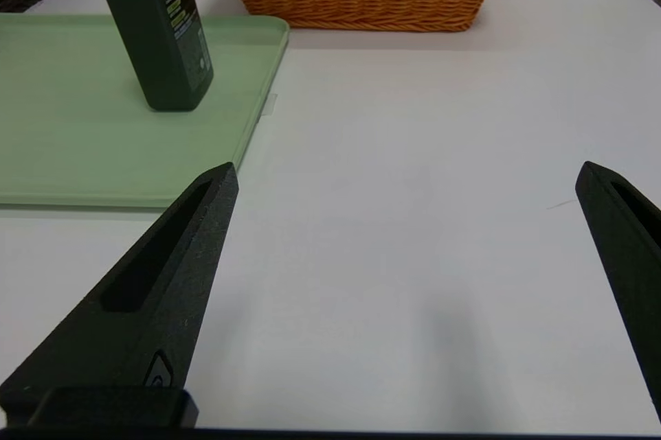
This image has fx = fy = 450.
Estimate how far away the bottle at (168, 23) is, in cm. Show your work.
Real span ≈ 5.5 cm
Edges: (121, 36), (198, 15)
Span in the image = √((198 - 121)² + (36 - 15)²) = 80 px
Depth = focal length · real span / span in the image = 450 · 5.5 / 80 = 30.9 cm
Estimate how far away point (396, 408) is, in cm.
18.0
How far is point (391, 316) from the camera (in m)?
0.212
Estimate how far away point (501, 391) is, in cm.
18.5
